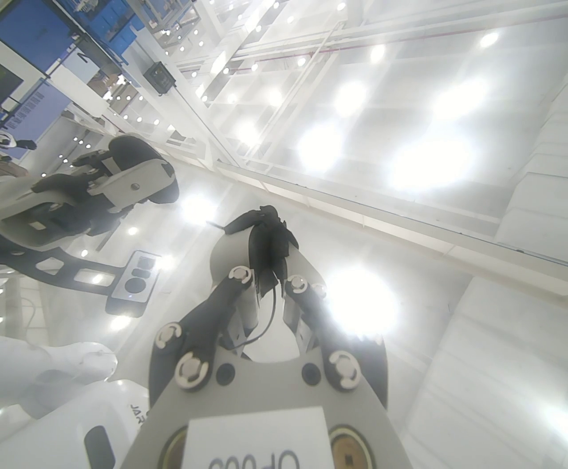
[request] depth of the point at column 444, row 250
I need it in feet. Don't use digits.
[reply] Six feet
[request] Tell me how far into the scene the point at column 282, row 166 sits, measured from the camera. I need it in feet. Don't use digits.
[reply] Twelve feet
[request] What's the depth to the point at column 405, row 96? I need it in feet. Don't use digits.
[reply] Eleven feet
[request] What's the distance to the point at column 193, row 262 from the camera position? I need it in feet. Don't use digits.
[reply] Fifteen feet
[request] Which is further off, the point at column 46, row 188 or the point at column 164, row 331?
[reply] The point at column 46, row 188
